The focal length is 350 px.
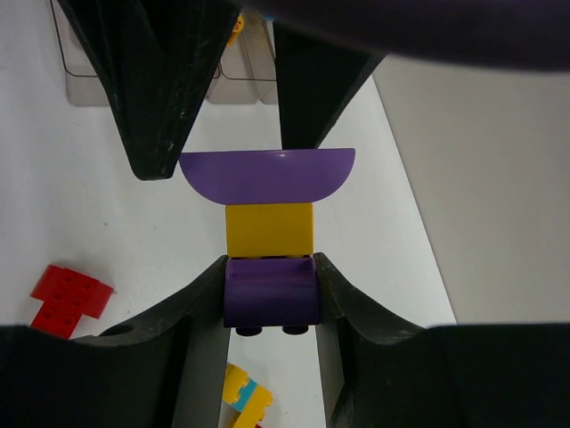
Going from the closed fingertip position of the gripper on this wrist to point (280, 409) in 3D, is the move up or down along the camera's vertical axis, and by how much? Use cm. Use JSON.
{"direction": "down", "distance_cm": 20.7}

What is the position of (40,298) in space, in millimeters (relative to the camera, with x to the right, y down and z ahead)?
(-220, 73, 311)

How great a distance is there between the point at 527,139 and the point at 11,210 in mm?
599

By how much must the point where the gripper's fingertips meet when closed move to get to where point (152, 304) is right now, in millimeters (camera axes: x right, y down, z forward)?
(-135, 73, 219)

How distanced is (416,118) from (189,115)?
0.557m

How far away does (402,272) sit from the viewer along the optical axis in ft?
1.829

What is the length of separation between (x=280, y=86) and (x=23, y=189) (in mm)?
293

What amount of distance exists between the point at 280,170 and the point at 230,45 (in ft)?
1.425

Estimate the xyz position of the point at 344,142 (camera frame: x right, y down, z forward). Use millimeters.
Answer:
(91, -118, 559)

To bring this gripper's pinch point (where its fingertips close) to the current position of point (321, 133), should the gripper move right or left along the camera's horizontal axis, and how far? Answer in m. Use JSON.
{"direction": "right", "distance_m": 0.023}

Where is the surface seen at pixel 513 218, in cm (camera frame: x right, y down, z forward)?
(32.0, 0.4, 49.2)

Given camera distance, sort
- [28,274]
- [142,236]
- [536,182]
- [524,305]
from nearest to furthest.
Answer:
1. [28,274]
2. [142,236]
3. [536,182]
4. [524,305]

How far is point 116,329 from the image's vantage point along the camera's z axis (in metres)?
0.076

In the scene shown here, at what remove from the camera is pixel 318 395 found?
0.438 metres

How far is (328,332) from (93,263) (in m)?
0.335

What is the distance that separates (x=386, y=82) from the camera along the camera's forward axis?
2.009ft

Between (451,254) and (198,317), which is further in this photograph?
(451,254)

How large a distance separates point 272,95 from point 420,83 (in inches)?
9.97

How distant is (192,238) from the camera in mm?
405

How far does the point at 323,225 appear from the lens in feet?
1.647

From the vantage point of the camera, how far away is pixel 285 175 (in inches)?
5.05

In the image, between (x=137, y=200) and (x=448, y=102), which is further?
(x=448, y=102)

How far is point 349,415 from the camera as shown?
0.071 meters

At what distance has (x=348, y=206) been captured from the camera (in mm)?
533

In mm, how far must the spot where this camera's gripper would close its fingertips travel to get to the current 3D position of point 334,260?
358

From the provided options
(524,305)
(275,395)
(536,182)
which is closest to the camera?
(275,395)

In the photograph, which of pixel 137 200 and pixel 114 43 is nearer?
pixel 114 43
